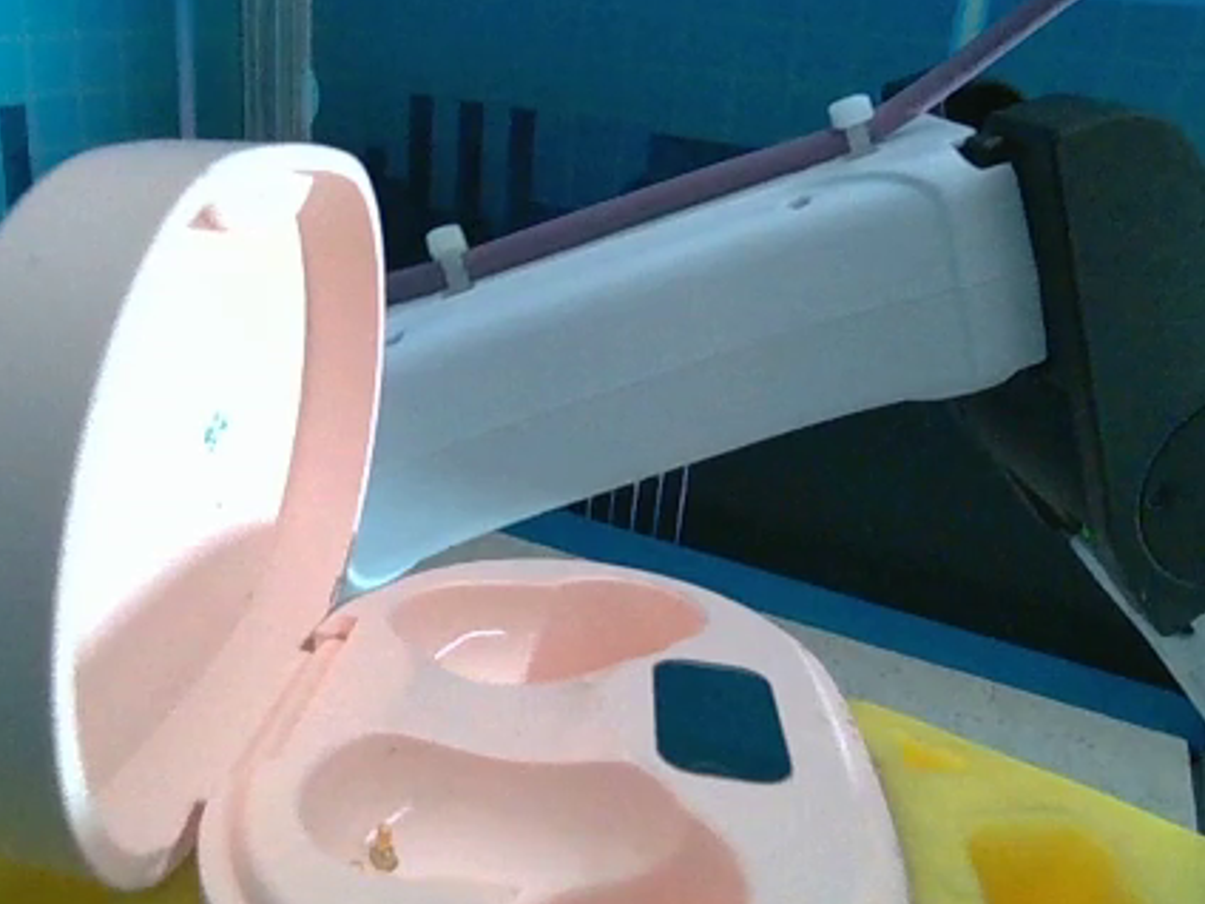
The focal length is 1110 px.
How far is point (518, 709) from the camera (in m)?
0.070
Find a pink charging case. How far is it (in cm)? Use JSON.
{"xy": [467, 817], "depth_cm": 6.2}
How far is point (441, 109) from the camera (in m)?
0.824
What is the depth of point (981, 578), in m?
0.737
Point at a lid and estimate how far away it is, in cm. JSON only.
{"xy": [163, 606], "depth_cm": 7.0}
